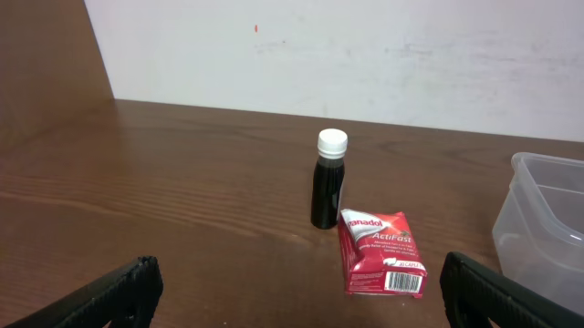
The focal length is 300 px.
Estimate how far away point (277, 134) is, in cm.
55.4
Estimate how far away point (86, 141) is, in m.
0.52
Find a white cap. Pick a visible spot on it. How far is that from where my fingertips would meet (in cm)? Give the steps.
Where the fingertips would meet: pixel (291, 269), depth ≈ 9.5 cm
White cap: pixel (331, 136), depth ≈ 30.2 cm
Forward = object depth - fingertip depth = 30.2 - 9.5 = 20.7 cm
Right of the fingertips ≈ 3.9 cm
Down from the fingertips ≈ -6.3 cm
Straight-line distance = √(forward² + right² + down²) = √(20.7² + 3.9² + (-6.3)²) = 22.0 cm
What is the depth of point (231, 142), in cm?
52.7
